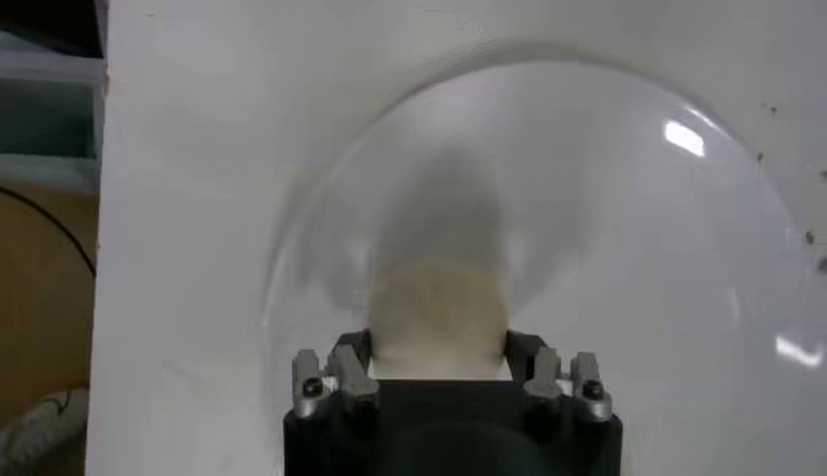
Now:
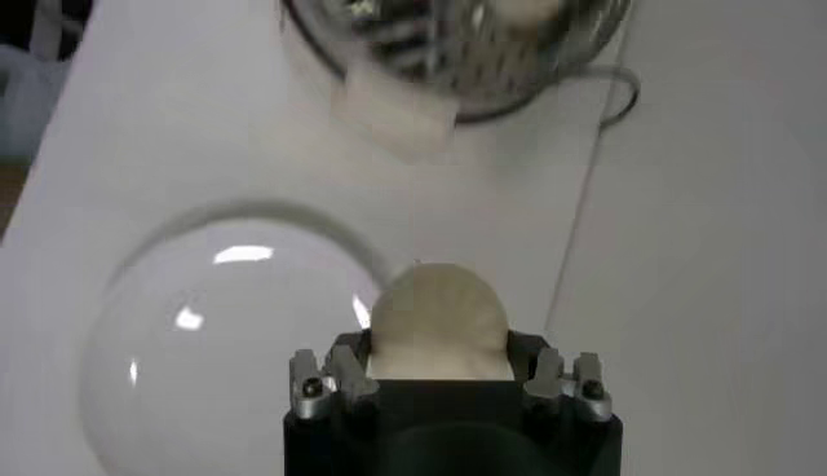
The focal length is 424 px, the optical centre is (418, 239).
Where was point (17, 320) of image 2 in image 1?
[158, 344]
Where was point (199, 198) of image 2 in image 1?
[375, 72]
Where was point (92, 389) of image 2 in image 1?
hidden
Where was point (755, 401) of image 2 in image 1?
out of view
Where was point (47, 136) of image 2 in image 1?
[114, 29]
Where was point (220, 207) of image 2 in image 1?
[412, 79]
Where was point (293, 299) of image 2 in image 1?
[580, 212]
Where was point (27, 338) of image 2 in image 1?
[181, 371]
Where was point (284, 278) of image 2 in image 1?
[557, 177]
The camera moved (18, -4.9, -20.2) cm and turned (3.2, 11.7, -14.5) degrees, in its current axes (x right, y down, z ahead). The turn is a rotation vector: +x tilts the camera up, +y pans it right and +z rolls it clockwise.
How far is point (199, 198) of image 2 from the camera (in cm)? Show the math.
Match in image 1: (375, 72)
Lens distortion: small
Corrected for the turn = (375, 72) rotated by (-3.2, -11.7, 14.5) degrees = (329, 77)
Shift in x = 329 - 199 = 130 px
Pixels from centre = 329 - 418 = -89 px
Depth = (focal length × move right - pixels from centre × move ahead) / shift = (424 × 18 - (-89) × (-20.2)) / 130 = (7632 - 1797.8) / 130 = 5834.2 / 130 = 44.9 cm
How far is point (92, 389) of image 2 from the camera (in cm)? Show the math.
Match in image 1: hidden, so can't triangulate
Depth ≈ 40.1 cm
